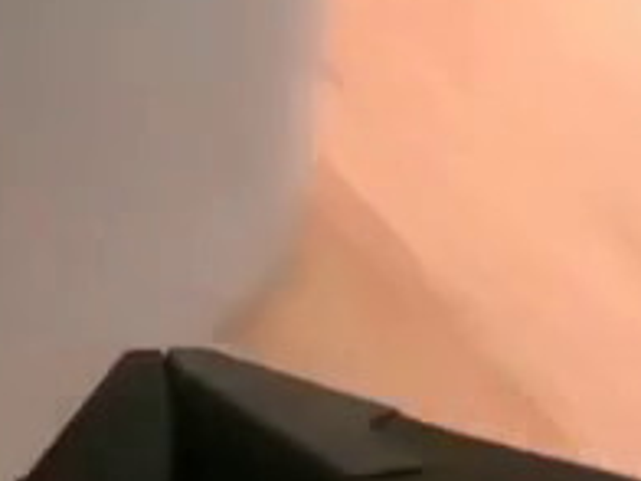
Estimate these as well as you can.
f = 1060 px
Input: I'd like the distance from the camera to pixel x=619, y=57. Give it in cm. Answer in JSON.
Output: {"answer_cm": 25.7}
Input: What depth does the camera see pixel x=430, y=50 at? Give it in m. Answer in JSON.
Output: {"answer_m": 0.260}
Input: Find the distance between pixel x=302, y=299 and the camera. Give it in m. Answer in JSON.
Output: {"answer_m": 0.232}
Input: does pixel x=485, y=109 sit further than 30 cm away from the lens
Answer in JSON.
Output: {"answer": false}
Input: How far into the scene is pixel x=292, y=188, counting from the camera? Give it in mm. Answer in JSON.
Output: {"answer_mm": 240}
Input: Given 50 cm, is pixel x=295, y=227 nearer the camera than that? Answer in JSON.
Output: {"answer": true}
